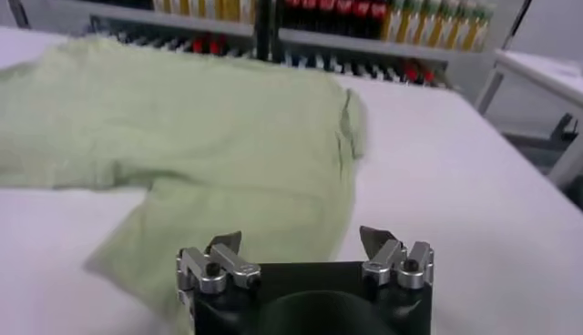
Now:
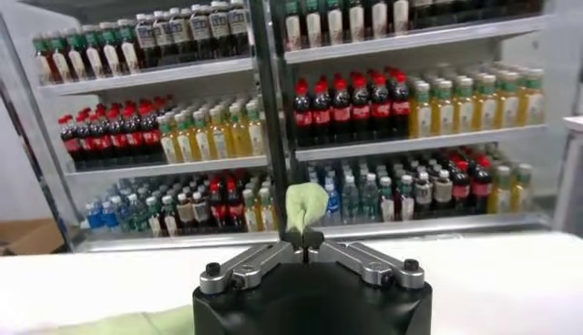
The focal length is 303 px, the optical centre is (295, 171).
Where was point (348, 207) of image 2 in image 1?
hidden
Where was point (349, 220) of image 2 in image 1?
hidden
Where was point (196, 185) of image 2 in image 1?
[177, 43]
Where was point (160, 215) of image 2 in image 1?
hidden
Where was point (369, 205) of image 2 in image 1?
hidden
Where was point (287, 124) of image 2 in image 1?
out of view
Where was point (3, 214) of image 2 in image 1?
out of view
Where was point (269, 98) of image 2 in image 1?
out of view
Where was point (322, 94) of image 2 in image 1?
out of view
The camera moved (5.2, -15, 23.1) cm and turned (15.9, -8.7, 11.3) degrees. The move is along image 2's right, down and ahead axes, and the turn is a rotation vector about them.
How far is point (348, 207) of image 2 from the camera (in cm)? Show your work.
Same point in image 1: hidden, so can't triangulate
Depth ≈ 119.4 cm
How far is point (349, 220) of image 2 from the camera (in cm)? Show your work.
Same point in image 1: hidden, so can't triangulate
Depth ≈ 121.0 cm
